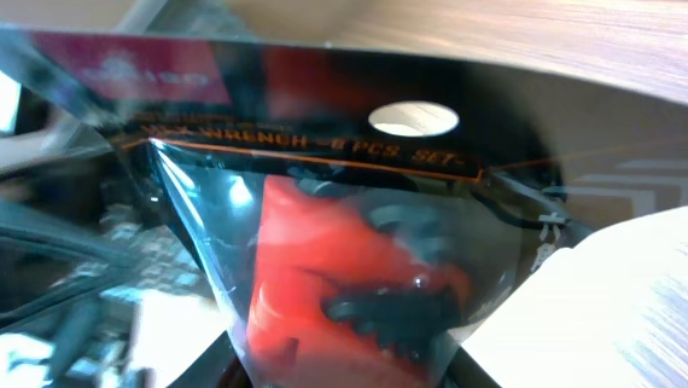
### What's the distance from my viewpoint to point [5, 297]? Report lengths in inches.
6.5 in

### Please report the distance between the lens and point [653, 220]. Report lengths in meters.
0.242 m

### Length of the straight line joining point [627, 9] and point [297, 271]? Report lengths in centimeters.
40.9 cm

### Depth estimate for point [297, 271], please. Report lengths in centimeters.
6.2 cm

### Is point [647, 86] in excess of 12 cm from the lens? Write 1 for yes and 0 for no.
1

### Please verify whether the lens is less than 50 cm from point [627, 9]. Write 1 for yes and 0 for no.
1

